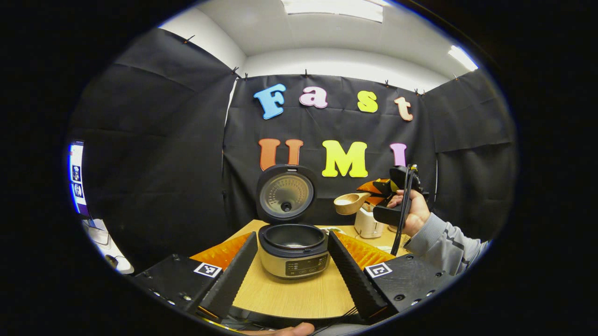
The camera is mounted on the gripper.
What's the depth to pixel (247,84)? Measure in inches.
41.3 in.

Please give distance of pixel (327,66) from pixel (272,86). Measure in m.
0.579 m.

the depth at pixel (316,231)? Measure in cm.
45.8 cm.

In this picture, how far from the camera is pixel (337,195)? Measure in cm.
93.5 cm.

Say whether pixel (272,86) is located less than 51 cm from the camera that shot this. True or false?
False.

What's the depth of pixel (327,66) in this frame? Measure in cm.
106.1 cm.

